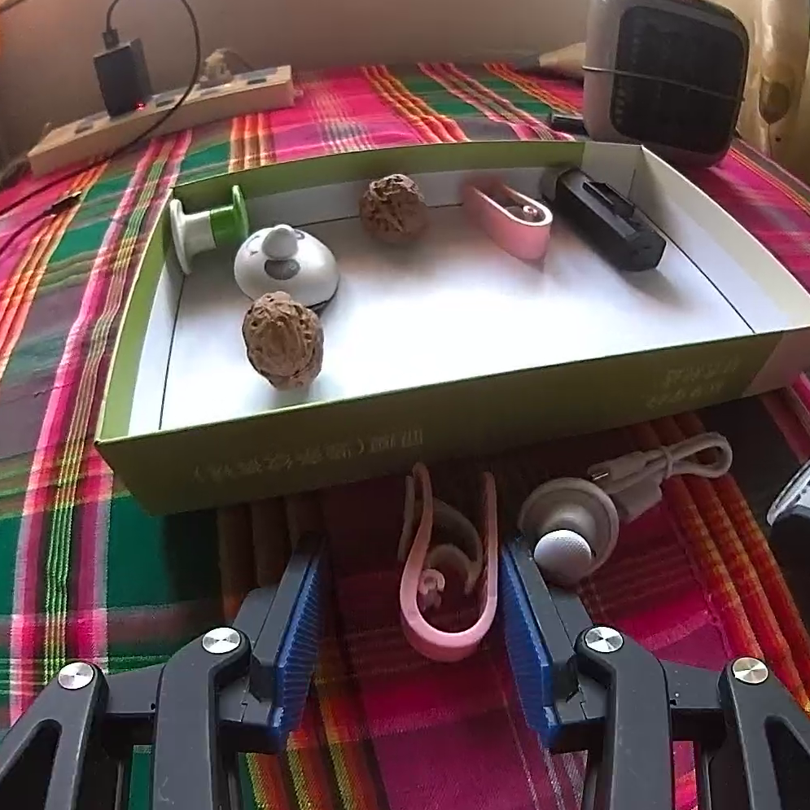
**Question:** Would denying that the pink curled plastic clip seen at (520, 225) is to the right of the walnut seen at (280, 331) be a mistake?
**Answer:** yes

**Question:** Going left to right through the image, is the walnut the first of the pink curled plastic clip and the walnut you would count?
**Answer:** yes

